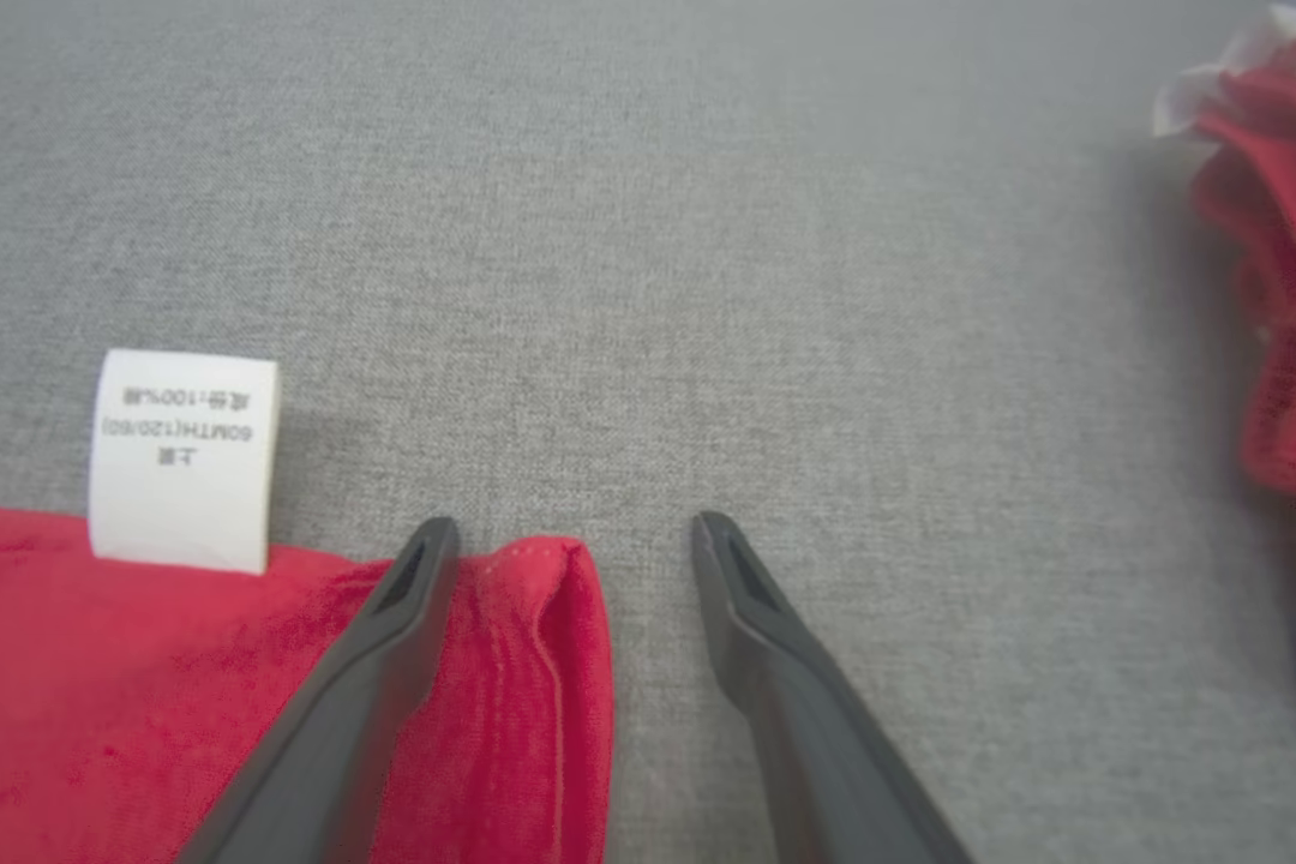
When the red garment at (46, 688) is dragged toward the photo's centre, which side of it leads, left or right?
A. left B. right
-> B.
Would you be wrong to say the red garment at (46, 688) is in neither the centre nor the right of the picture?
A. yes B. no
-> B.
